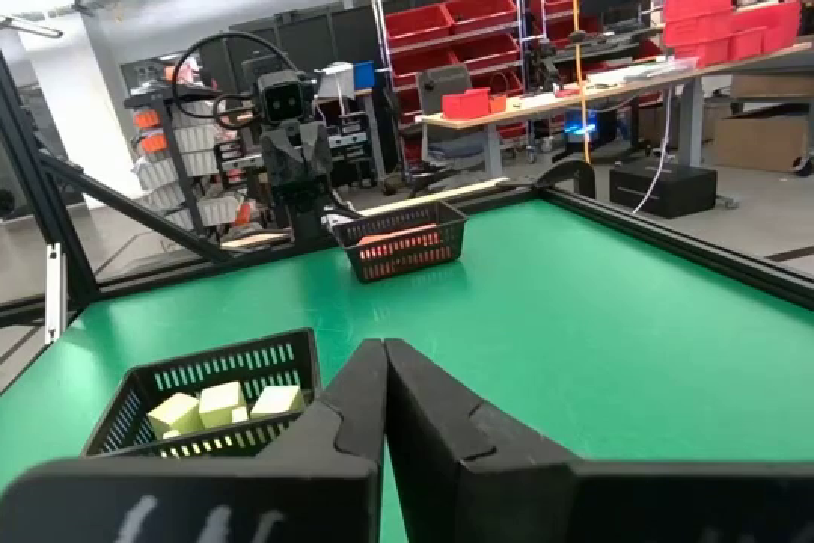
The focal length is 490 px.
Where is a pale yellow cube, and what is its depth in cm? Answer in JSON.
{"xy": [282, 398], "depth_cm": 34.6}
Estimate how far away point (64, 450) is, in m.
0.40
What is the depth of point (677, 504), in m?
0.04
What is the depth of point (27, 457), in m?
0.40
